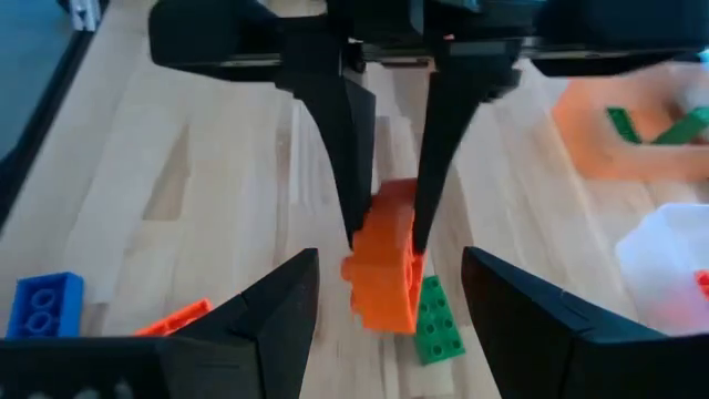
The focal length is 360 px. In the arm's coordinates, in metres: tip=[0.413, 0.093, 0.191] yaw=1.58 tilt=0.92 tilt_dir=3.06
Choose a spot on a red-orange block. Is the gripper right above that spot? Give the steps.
Red-orange block: at (382, 269)
Spot straight below the gripper: (347, 359)
Gap right in the image ≈ 0.001 m
Gap up in the image ≈ 0.008 m
Image right, in the arm's axes = (cos(yaw), sin(yaw)) = (cos(1.58), sin(1.58)) = (-0.009, 1.000)
Image up, in the arm's axes = (-sin(yaw), cos(yaw)) = (-1.000, -0.009)
Move = gap right × image right + gap up × image up = 0.001 × (-0.009, 1.000) + 0.008 × (-1.000, -0.009) = (-0.008, 0.001) m
Goal = tip + move = (0.413, 0.093) + (-0.008, 0.001) = (0.405, 0.094) m
Distance to move = √((-0.008)² + 0.001²) = 0.008 m
Lined up (within 0.02 m)? 0.008 < 0.02, so yes
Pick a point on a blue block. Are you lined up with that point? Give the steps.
Blue block: at (45, 316)
Spot straight below the gripper: (347, 359)
Gap right in the image ≈ -0.212 m
Gap up in the image ≈ 0.020 m
Image right, in the arm's axes = (cos(yaw), sin(yaw)) = (cos(1.58), sin(1.58)) = (-0.009, 1.000)
Image up, in the arm's axes = (-sin(yaw), cos(yaw)) = (-1.000, -0.009)
Move = gap right × image right + gap up × image up = -0.212 × (-0.009, 1.000) + 0.020 × (-1.000, -0.009) = (-0.018, -0.212) m
Goal = tip + move = (0.413, 0.093) + (-0.018, -0.212) = (0.395, -0.119) m
Distance to move = √((-0.018)² + (-0.212)²) = 0.213 m
Lined up (within 0.02 m)? 0.213 ≥ 0.02, so no
